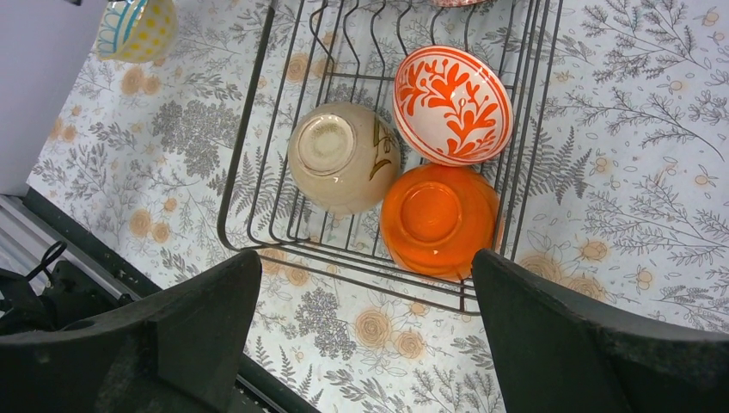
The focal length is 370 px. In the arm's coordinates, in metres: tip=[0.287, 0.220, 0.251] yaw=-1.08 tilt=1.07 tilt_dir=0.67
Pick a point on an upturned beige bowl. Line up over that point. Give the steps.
Upturned beige bowl: at (342, 168)
Where the gripper would land: (433, 264)
Offset right in the picture ~ -0.076 m
Offset up in the picture ~ 0.086 m
Picture right, in the arm's axes = (cos(yaw), sin(yaw)) = (cos(-1.08), sin(-1.08)) = (0.471, -0.882)
Picture up, in the arm's axes = (-sin(yaw), cos(yaw)) = (0.882, 0.471)
Move = offset right * picture right + offset up * picture up = -0.076 * (0.471, -0.882) + 0.086 * (0.882, 0.471) = (0.040, 0.108) m
Goal = tip + move = (0.287, 0.220) + (0.040, 0.108) = (0.327, 0.328) m
Distance to move = sqrt(0.040**2 + 0.108**2) = 0.115 m
Lined up to begin with (within 0.02 m)? 0.115 >= 0.02, so no
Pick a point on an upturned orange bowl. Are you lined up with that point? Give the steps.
Upturned orange bowl: at (438, 219)
Where the gripper would land: (433, 264)
Offset right in the picture ~ 0.007 m
Offset up in the picture ~ 0.036 m
Picture right, in the arm's axes = (cos(yaw), sin(yaw)) = (cos(-1.08), sin(-1.08)) = (0.471, -0.882)
Picture up, in the arm's axes = (-sin(yaw), cos(yaw)) = (0.882, 0.471)
Move = offset right * picture right + offset up * picture up = 0.007 * (0.471, -0.882) + 0.036 * (0.882, 0.471) = (0.035, 0.011) m
Goal = tip + move = (0.287, 0.220) + (0.035, 0.011) = (0.322, 0.231) m
Distance to move = sqrt(0.035**2 + 0.011**2) = 0.037 m
Lined up (within 0.02 m)? 0.037 >= 0.02, so no
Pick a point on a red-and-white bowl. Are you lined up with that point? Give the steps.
Red-and-white bowl: at (451, 103)
Where the gripper would land: (433, 264)
Offset right in the picture ~ 0.018 m
Offset up in the picture ~ 0.157 m
Picture right, in the arm's axes = (cos(yaw), sin(yaw)) = (cos(-1.08), sin(-1.08)) = (0.471, -0.882)
Picture up, in the arm's axes = (-sin(yaw), cos(yaw)) = (0.882, 0.471)
Move = offset right * picture right + offset up * picture up = 0.018 * (0.471, -0.882) + 0.157 * (0.882, 0.471) = (0.147, 0.058) m
Goal = tip + move = (0.287, 0.220) + (0.147, 0.058) = (0.434, 0.278) m
Distance to move = sqrt(0.147**2 + 0.058**2) = 0.158 m
Lined up (within 0.02 m)? 0.158 >= 0.02, so no
